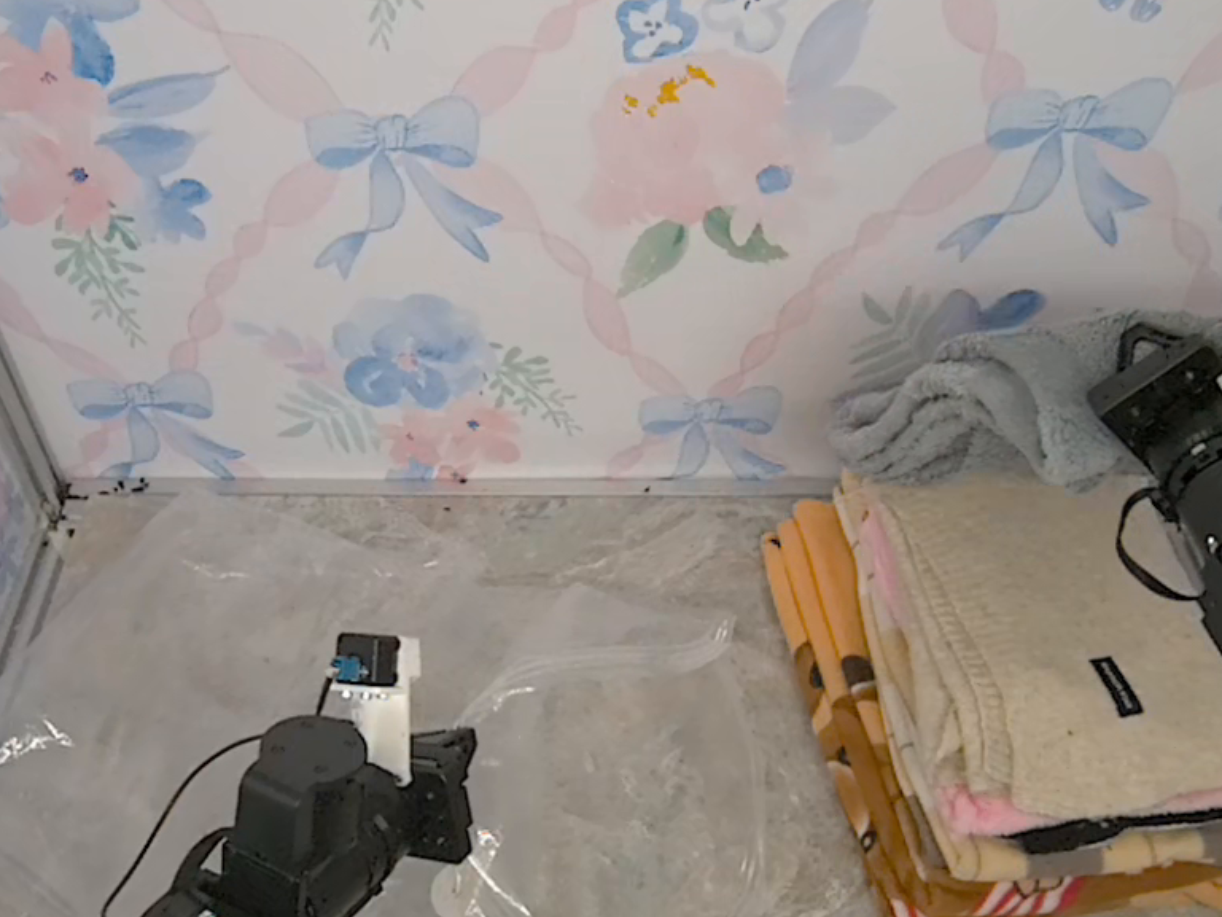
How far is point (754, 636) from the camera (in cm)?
112.3
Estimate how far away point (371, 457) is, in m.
1.250
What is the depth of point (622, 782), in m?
1.020
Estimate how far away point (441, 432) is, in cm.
122.4
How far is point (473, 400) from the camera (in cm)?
119.6
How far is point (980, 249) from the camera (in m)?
1.065
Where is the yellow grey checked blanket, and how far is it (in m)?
(1203, 852), 0.875 m
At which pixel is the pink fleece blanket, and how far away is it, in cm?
(922, 728), 87.6 cm
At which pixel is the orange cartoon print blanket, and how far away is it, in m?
(855, 742), 1.004 m
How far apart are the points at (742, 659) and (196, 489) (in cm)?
59.7
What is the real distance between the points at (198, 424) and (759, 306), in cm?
57.5
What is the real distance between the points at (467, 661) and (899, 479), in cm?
41.9
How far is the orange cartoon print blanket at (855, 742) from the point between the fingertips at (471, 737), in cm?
36.2
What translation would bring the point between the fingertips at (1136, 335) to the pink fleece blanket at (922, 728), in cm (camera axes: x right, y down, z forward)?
-9.1, 25.8, 13.6
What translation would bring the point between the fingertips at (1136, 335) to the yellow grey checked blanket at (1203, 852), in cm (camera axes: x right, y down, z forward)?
11.6, 35.0, 13.6
